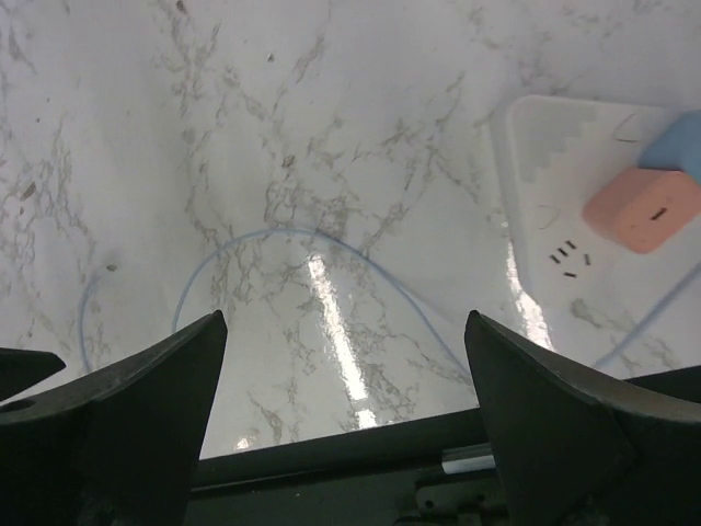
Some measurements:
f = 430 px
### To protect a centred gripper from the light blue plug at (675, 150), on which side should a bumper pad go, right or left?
Right.

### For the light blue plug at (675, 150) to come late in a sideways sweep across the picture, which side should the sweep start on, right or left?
Left.

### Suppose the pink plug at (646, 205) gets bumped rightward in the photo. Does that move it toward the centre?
No.

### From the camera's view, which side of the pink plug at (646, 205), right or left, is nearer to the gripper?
Left.

